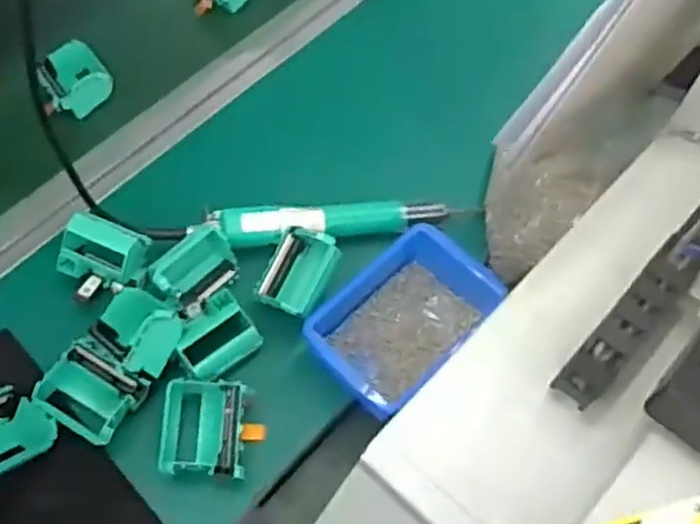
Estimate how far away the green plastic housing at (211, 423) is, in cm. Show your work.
Edges: (160, 429), (267, 429)
Real size ≈ 8.2 cm
Size in the image = 267 − 160 = 107 px
Focal length ≈ 730 px
Distance from the camera = focal length × real size / size in the image = 730 × 8.2 / 107 = 55.9 cm
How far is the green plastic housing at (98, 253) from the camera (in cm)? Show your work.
Edges: (61, 238), (146, 263)
Real size ≈ 7.5 cm
Size in the image = √((146 − 61)² + (263 − 238)²) = 89 px
Distance from the camera = focal length × real size / size in the image = 730 × 7.5 / 89 = 61.5 cm
